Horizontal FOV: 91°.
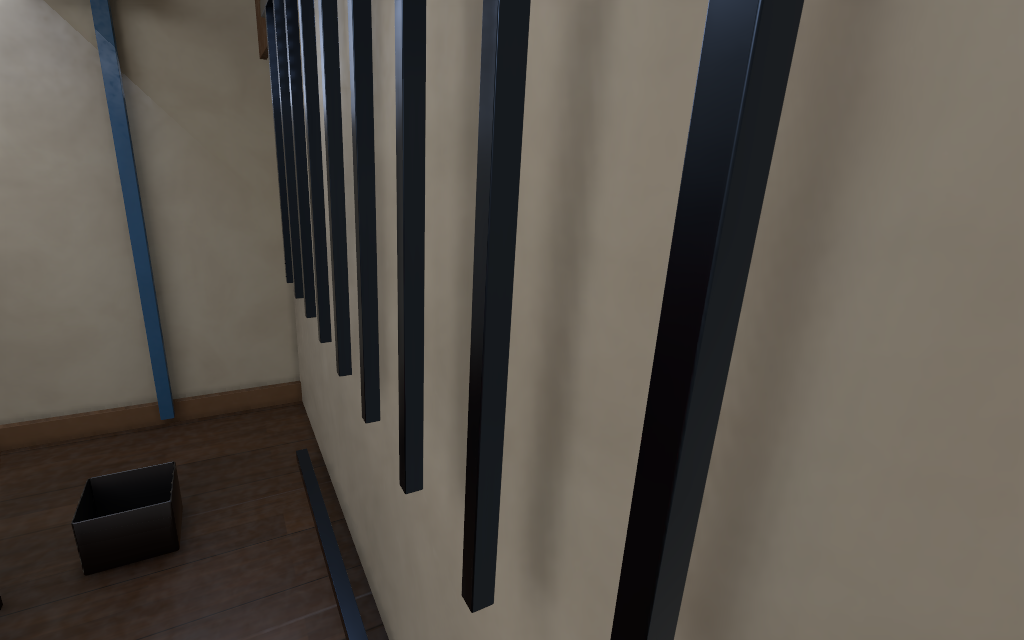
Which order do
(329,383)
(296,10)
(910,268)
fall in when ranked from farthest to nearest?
1. (329,383)
2. (296,10)
3. (910,268)

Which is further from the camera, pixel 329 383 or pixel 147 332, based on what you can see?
pixel 147 332

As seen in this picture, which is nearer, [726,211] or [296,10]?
[726,211]

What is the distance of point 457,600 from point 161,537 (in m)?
1.454

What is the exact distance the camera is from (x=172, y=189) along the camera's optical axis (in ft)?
8.041

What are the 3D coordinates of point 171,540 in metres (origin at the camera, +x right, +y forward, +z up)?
(-1.251, 1.841, -0.810)

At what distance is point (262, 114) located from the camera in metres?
2.546

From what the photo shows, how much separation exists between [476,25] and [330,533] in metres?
1.788

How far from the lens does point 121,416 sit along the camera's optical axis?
258.7 cm

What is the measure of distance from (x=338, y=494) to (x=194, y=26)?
223.5 centimetres

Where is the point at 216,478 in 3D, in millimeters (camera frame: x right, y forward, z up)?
(-1347, 2284, -723)

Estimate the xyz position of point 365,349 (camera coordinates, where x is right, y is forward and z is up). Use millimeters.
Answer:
(-272, 929, -55)

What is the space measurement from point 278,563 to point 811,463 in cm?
199.9

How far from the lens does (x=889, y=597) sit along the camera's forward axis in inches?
12.09

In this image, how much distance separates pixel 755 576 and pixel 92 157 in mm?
2964

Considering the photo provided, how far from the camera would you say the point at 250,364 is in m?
2.864

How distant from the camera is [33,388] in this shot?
240.6 cm

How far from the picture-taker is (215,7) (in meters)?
2.333

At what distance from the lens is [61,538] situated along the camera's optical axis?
1891mm

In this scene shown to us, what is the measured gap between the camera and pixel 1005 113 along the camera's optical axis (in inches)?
9.49

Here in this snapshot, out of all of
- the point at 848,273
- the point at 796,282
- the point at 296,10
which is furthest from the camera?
the point at 296,10

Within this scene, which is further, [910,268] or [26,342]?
[26,342]

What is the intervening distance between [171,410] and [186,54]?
5.794 ft
